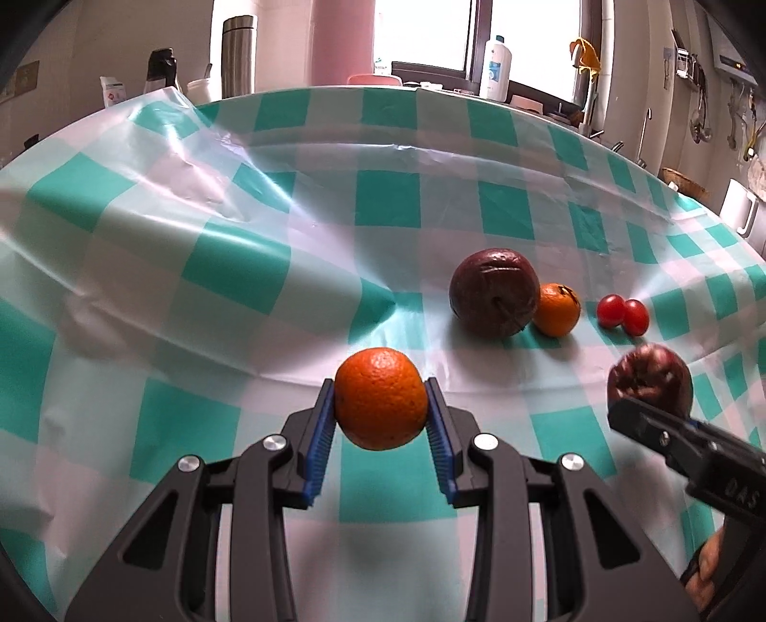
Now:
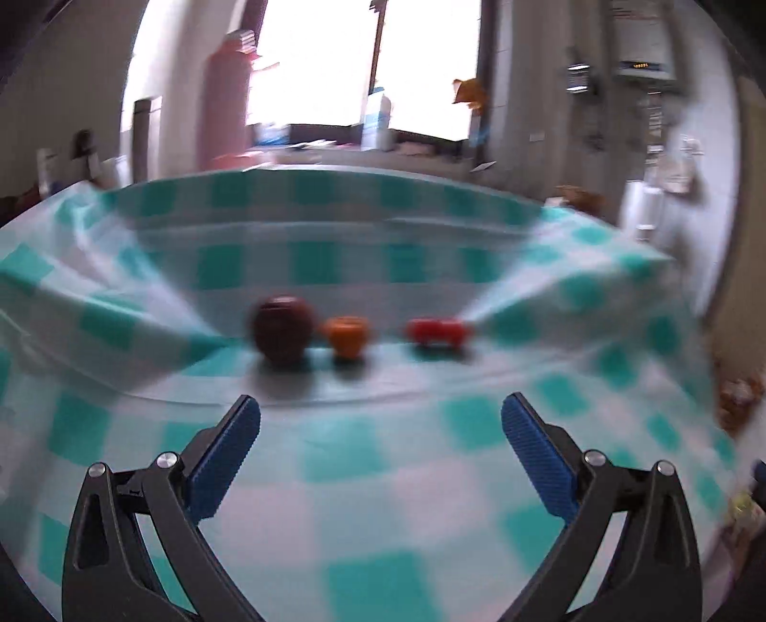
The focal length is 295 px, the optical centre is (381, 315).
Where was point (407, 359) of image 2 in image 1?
[601, 340]
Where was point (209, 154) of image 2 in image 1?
[326, 78]
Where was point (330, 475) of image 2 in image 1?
hidden
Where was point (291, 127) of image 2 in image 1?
[392, 65]
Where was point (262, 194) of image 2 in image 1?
[431, 118]
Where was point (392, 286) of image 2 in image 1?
[578, 253]
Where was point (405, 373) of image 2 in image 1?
[609, 356]
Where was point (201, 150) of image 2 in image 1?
[315, 72]
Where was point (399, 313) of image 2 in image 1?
[585, 284]
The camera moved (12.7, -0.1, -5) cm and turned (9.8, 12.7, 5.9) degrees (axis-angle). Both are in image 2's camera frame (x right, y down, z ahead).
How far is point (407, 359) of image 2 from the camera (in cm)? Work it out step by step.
Match in image 1: (601, 340)
Lens distortion: too large to triangulate
Depth by eye: about 29.9 cm
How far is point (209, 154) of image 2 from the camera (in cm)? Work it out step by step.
Match in image 1: (326, 78)
Lens distortion: too large to triangulate
Depth by eye: about 45.1 cm
